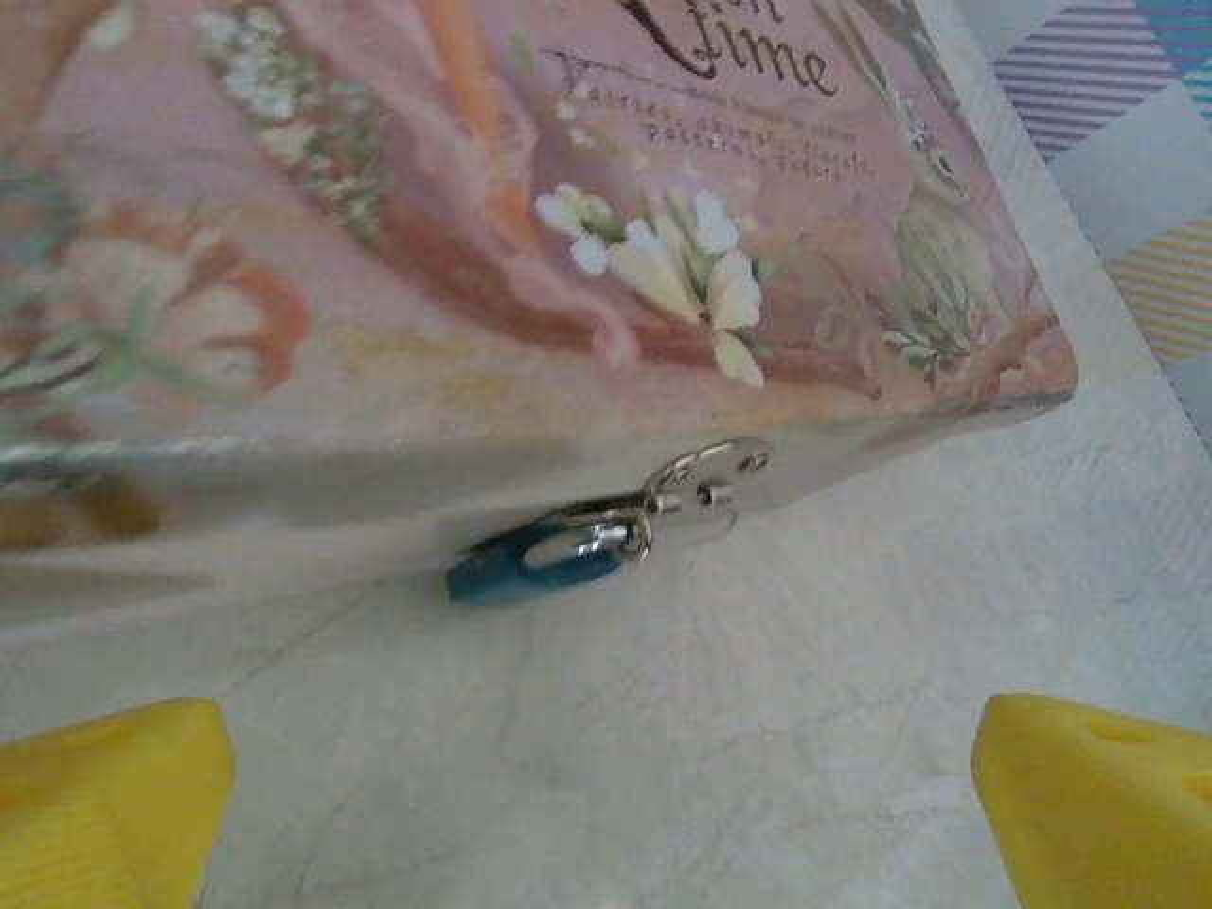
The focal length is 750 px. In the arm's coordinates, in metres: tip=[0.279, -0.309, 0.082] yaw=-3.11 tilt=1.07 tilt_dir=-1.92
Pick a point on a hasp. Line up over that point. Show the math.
Hasp: at (711, 470)
Where the gripper would land: (410, 778)
Error right in the image: about 0.013 m
Error up in the image: about 0.037 m
Image right, in the arm's axes = (cos(yaw), sin(yaw)) = (cos(-3.11), sin(-3.11)) = (-1.000, -0.032)
Image up, in the arm's axes = (-sin(yaw), cos(yaw)) = (0.032, -1.000)
Move = error right * image right + error up * image up = 0.013 * (-1.000, -0.032) + 0.037 * (0.032, -1.000) = (-0.012, -0.037) m
New position = tip + move = (0.279, -0.309) + (-0.012, -0.037) = (0.267, -0.346) m
Length of the move = sqrt((-0.012)^2 + (-0.037)^2) = 0.039 m
Already lined up (within 0.02 m)? 0.039 >= 0.02, so no
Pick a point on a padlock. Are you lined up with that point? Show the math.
Padlock: at (540, 563)
Where the gripper would land: (410, 778)
Error right in the image: about -0.001 m
Error up in the image: about 0.028 m
Image right, in the arm's axes = (cos(yaw), sin(yaw)) = (cos(-3.11), sin(-3.11)) = (-1.000, -0.032)
Image up, in the arm's axes = (-sin(yaw), cos(yaw)) = (0.032, -1.000)
Move = error right * image right + error up * image up = -0.001 * (-1.000, -0.032) + 0.028 * (0.032, -1.000) = (0.002, -0.028) m
New position = tip + move = (0.279, -0.309) + (0.002, -0.028) = (0.281, -0.337) m
Length of the move = sqrt(0.002^2 + (-0.028)^2) = 0.028 m
Lined up (within 0.02 m)? 0.028 >= 0.02, so no
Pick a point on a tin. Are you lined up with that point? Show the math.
Tin: at (569, 228)
Where the gripper would land: (410, 778)
Error right in the image: about -0.021 m (measured parallel to the ground, though from here the point appears right of the landing spot)
Error up in the image: about 0.054 m
Image right, in the arm's axes = (cos(yaw), sin(yaw)) = (cos(-3.11), sin(-3.11)) = (-1.000, -0.032)
Image up, in the arm's axes = (-sin(yaw), cos(yaw)) = (0.032, -1.000)
Move = error right * image right + error up * image up = -0.021 * (-1.000, -0.032) + 0.054 * (0.032, -1.000) = (0.023, -0.053) m
New position = tip + move = (0.279, -0.309) + (0.023, -0.053) = (0.302, -0.362) m
Length of the move = sqrt(0.023^2 + (-0.053)^2) = 0.058 m
Lined up (within 0.02 m)? 0.058 >= 0.02, so no
